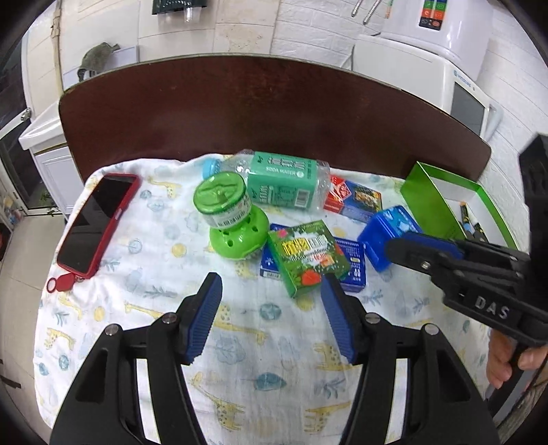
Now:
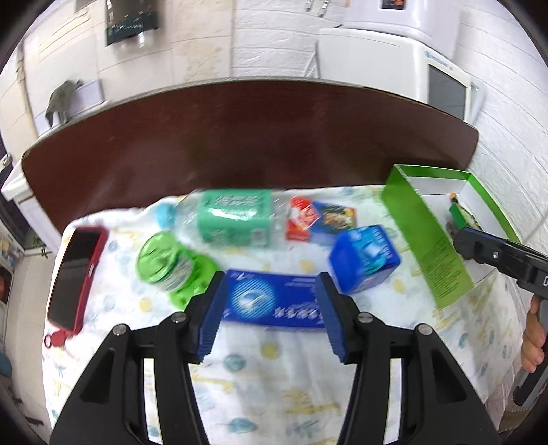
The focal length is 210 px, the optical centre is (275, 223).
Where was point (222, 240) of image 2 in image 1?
[265, 198]
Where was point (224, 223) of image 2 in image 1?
[275, 179]
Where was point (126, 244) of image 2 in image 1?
[161, 193]
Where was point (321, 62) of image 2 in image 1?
[355, 64]
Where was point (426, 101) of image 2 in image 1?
[449, 114]
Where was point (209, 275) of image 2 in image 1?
[259, 221]
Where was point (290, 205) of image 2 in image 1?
[328, 178]
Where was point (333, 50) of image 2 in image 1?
[369, 55]
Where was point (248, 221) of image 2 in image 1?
[297, 181]
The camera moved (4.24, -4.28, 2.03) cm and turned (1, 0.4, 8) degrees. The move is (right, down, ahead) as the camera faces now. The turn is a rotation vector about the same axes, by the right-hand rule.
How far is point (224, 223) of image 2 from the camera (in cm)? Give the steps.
Match in image 1: (275, 179)
Lens distortion: small
Without the rotation = (275, 179) rotated by (-1, -0.4, -8) degrees = (268, 183)
Shift in x = 268 - 224 = 44 px
Pixels from centre = 268 - 275 = -7 px
Depth = (focal length * move right - pixels from centre * move ahead) / shift = (210 * 4.24 - (-7) * 2.03) / 44 = (890.4 - (-14.21)) / 44 = 904.61 / 44 = 20.6 cm
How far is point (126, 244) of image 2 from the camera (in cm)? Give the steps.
Match in image 1: (161, 193)
Lens distortion: too large to triangulate
Depth by eye ~ 23.4 cm
